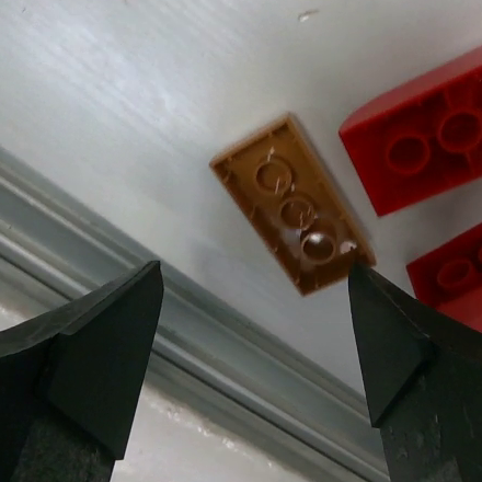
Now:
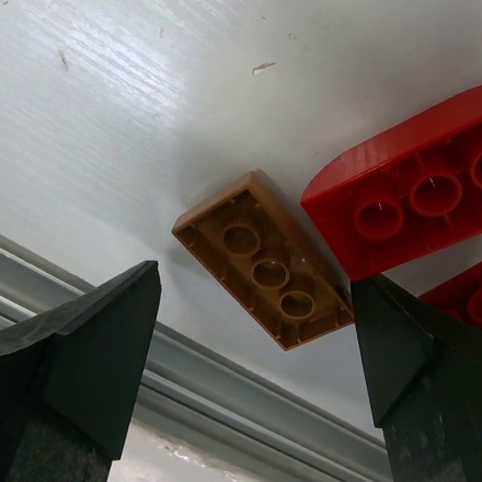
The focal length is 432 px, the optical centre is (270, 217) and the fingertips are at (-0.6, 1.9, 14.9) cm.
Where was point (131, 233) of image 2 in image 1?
[166, 169]
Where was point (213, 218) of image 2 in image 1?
[248, 154]
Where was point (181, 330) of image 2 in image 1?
[199, 278]
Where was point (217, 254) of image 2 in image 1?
[247, 195]
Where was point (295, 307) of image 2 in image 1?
[316, 250]
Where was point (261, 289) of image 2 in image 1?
[286, 230]
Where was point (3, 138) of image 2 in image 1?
[54, 69]
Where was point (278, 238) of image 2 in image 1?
[309, 176]
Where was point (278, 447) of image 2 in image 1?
[277, 418]
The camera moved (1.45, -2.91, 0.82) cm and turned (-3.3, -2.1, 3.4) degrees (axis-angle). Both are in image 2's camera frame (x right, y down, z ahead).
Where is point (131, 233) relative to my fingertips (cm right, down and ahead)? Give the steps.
Match in image 1: (166, 169)
Lens distortion: small
With the camera's turn undone = (166, 169) rotated by (3.3, 2.1, -3.4) degrees = (178, 150)
Disparity in y = 150 - 233 = -83 px
Pixels from centre = 150 - 217 = -67 px
Depth = (focal length * move down - pixels from centre * move ahead) / disparity = (432 * (-2.91) - (-67) * 0.82) / (-83) = (-1257.12 - (-54.94)) / (-83) = -1202.18 / (-83) = 14.5 cm
Right of the camera = (x - centre x) * depth / focal length = (131 - 270) * 14.5 / 432 = -4.7 cm
Down from the camera = (y - centre y) * depth / focal length = (233 - 217) * 14.5 / 432 = 0.5 cm
Offset = (right, down, depth) - fingertips = (-4.7, 0.5, 14.5) - (-0.6, 1.9, 14.9) = (-4.1, -1.4, -0.4) cm
Would the fingertips close on that exact spot? maybe
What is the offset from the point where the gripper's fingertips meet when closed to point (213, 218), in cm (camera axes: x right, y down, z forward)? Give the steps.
Match in image 1: (248, 154)
Lens distortion: small
With the camera's turn undone = (248, 154) rotated by (3.3, 2.1, -3.4) degrees = (259, 129)
Disparity in y = 129 - 218 = -89 px
Pixels from centre = 129 - 217 = -88 px
Depth = (focal length * move down - pixels from centre * move ahead) / disparity = (432 * (-2.91) - (-88) * 0.82) / (-89) = (-1257.12 - (-72.16)) / (-89) = -1184.96 / (-89) = 13.3 cm
Right of the camera = (x - centre x) * depth / focal length = (213 - 270) * 13.3 / 432 = -1.8 cm
Down from the camera = (y - centre y) * depth / focal length = (218 - 217) * 13.3 / 432 = 0.0 cm
Offset = (right, down, depth) - fingertips = (-1.8, 0.0, 13.3) - (-0.6, 1.9, 14.9) = (-1.2, -1.9, -1.6) cm
Would the fingertips close on that exact spot? no
